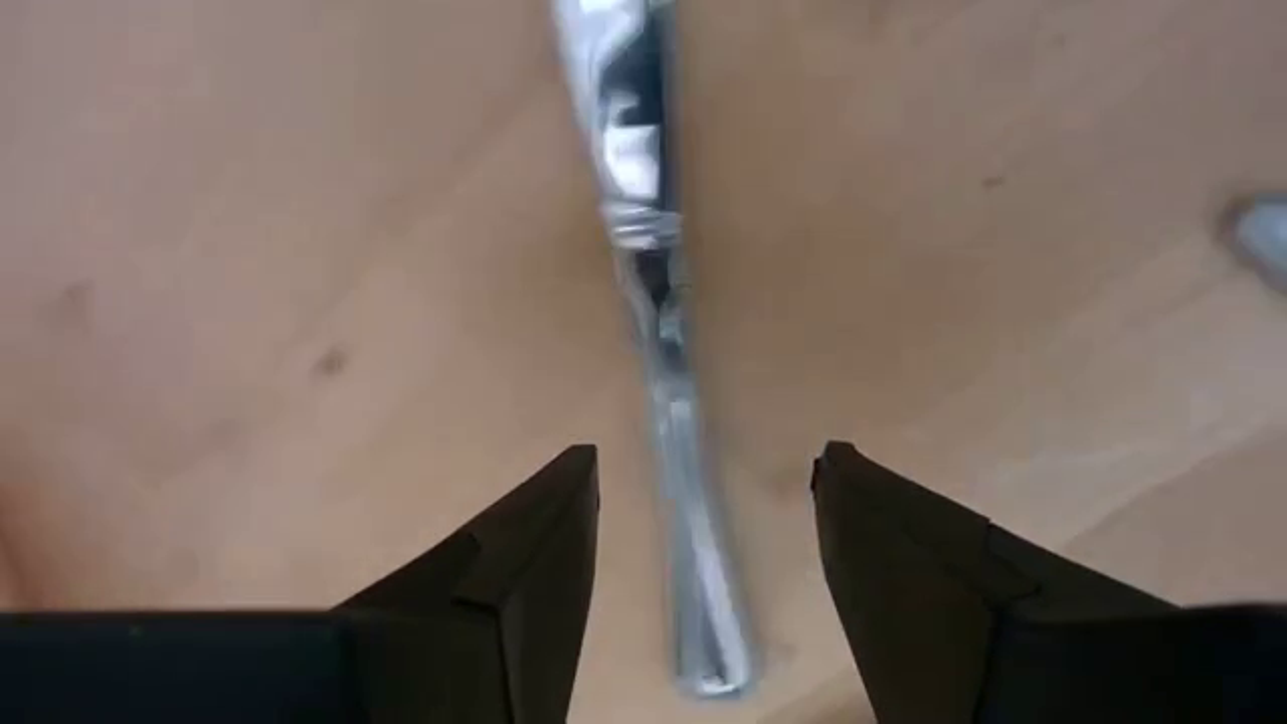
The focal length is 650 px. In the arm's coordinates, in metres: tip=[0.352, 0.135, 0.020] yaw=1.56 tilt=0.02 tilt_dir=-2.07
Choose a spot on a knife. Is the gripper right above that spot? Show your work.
Knife: pixel (654, 320)
Spot straight below the gripper: (701, 424)
Offset right in the picture ≈ -0.009 m
Offset up in the picture ≈ 0.022 m
Picture right, in the arm's axes = (cos(yaw), sin(yaw)) = (cos(1.56), sin(1.56)) = (0.011, 1.000)
Picture up, in the arm's axes = (-sin(yaw), cos(yaw)) = (-1.000, 0.011)
Move = offset right * picture right + offset up * picture up = -0.009 * (0.011, 1.000) + 0.022 * (-1.000, 0.011) = (-0.022, -0.009) m
New position = tip + move = (0.352, 0.135) + (-0.022, -0.009) = (0.330, 0.126) m
Distance to move = sqrt((-0.022)^2 + (-0.009)^2) = 0.024 m
Lined up (within 0.02 m)? 0.024 >= 0.02, so no
